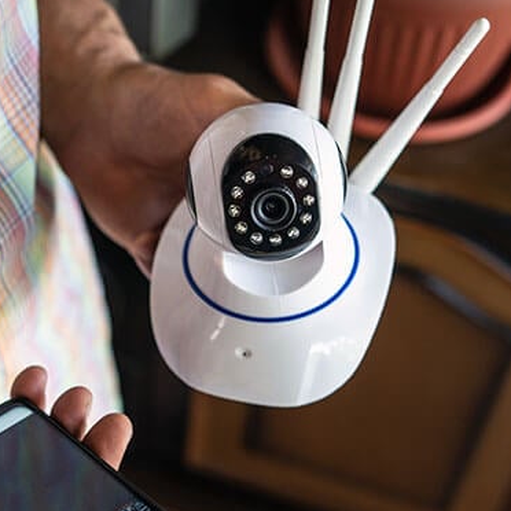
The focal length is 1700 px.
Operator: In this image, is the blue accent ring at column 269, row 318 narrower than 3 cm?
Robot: no
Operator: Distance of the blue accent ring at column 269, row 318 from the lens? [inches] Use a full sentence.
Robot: The estimated depth of the blue accent ring at column 269, row 318 from the camera is 28.5 in.
